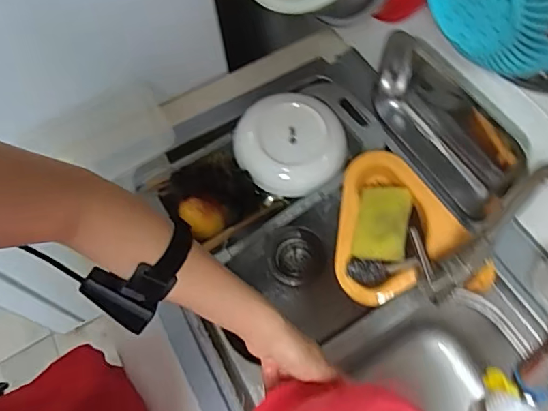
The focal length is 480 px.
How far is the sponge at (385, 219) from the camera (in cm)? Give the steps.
Opposite edges: (389, 185), (376, 262)
Real size ≈ 11.7 cm
Size in the image = √((389 - 376)² + (262 - 185)²) = 78 px
Distance from the camera = focal length × real size / size in the image = 480 × 11.7 / 78 = 72.0 cm
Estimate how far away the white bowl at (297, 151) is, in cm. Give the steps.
Opposite edges: (232, 145), (348, 145)
Real size ≈ 19.7 cm
Size in the image = 348 - 232 = 116 px
Distance from the camera = focal length × real size / size in the image = 480 × 19.7 / 116 = 81.5 cm
